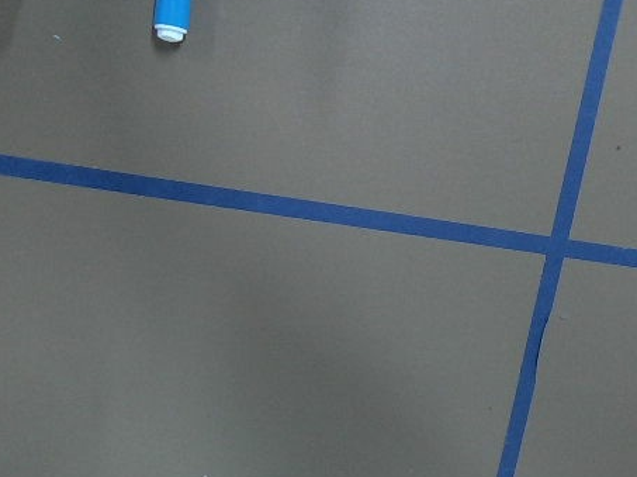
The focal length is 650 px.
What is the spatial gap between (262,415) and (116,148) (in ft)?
0.53

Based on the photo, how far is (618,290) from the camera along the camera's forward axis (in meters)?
0.36

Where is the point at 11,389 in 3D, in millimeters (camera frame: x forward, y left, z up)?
(340, 160, -78)

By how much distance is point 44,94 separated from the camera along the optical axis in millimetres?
316

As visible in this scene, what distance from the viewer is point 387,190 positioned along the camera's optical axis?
13.25 inches

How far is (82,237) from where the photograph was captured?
1.079ft

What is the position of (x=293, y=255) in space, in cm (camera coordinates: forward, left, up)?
(33.9, 1.3, -0.9)

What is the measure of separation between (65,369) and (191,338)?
0.221ft

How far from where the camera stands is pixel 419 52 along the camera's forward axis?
1.068 ft

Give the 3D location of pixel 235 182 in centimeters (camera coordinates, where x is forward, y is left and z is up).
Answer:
(33.0, 4.2, 2.9)

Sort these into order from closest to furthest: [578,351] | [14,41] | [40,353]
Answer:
[14,41] < [40,353] < [578,351]

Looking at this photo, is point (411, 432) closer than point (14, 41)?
No

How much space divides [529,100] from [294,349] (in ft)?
0.59

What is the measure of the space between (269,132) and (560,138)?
0.15 metres

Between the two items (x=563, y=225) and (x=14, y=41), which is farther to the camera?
(x=563, y=225)

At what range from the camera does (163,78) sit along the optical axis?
31.8cm

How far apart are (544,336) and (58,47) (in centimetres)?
29.3

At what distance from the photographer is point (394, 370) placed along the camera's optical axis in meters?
0.35

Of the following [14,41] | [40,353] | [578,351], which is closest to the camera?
[14,41]

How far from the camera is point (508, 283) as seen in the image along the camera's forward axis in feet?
1.15

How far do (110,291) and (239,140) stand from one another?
10.3 cm

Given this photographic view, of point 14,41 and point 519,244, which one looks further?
point 519,244

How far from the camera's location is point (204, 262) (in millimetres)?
336
